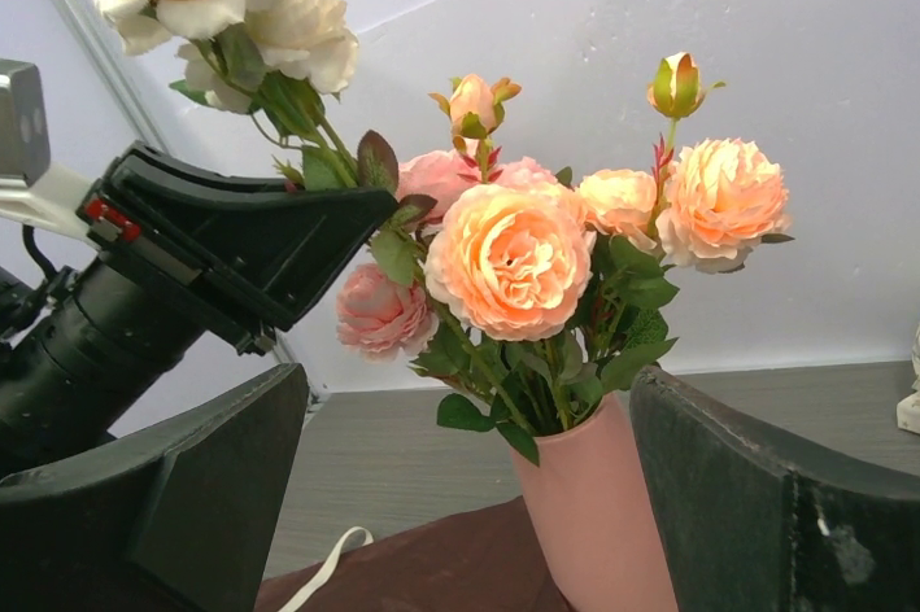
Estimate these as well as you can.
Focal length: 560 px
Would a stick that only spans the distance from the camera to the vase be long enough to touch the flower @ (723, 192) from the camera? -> Yes
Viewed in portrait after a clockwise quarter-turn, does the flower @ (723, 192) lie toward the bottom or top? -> Bottom
